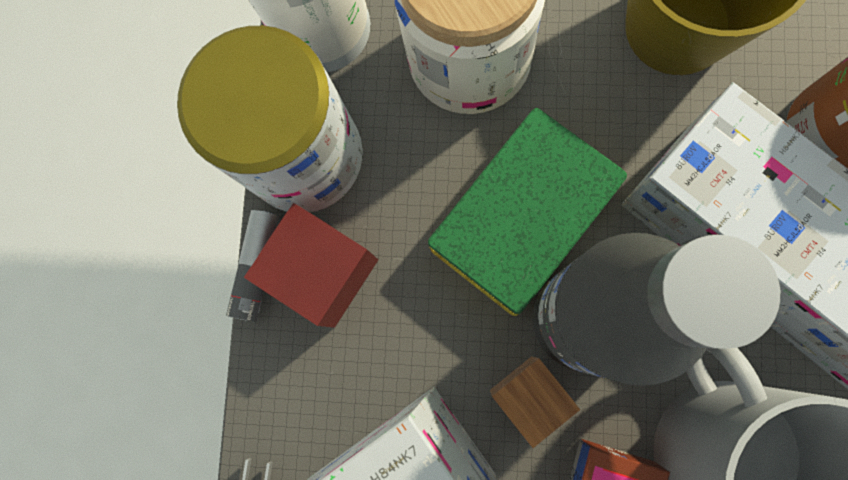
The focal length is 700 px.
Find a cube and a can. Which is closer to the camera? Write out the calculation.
Cube: at (311, 267), depth ≈ 37.8 cm
Can: at (270, 118), depth ≈ 32.7 cm
Depths: 32.7 < 37.8
Answer: can
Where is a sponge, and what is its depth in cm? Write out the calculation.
Location: (526, 211)
Edge pixels: (470, 281), (581, 140)
Size in the image = √((581 - 470)² + (281 - 140)²) = 179 px
True size ≈ 10.2 cm
Distance = focal length · true size / size in the image = 700 · 10.2 / 179 = 39.9 cm
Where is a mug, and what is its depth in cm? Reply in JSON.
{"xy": [727, 422], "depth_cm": 31.1}
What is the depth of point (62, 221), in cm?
136.6
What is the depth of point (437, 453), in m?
0.252
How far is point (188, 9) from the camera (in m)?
1.413
